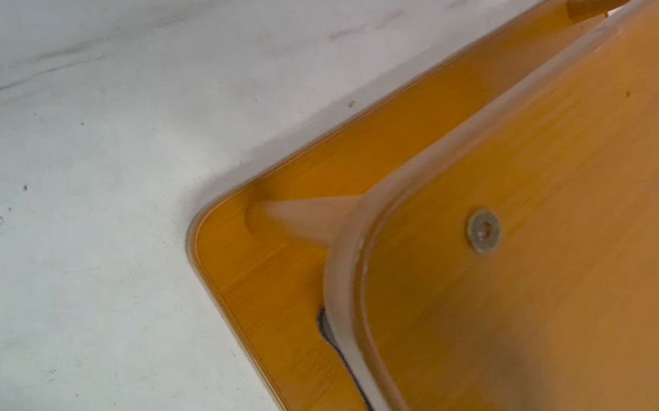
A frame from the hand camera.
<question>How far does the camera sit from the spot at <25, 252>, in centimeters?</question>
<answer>Roughly 18.7 cm.</answer>
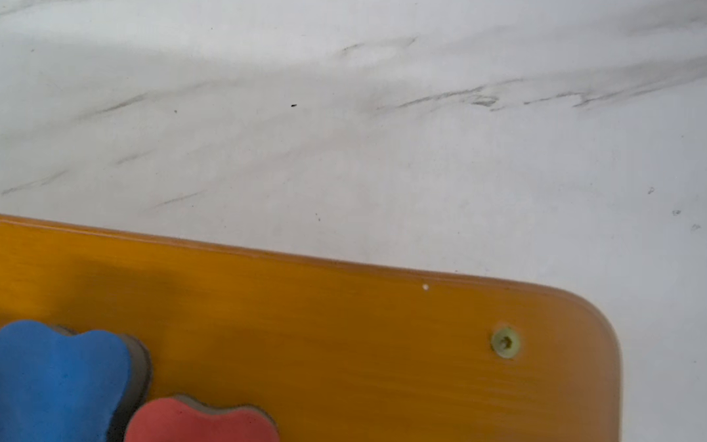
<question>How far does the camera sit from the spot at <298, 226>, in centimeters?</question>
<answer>Roughly 28.0 cm.</answer>
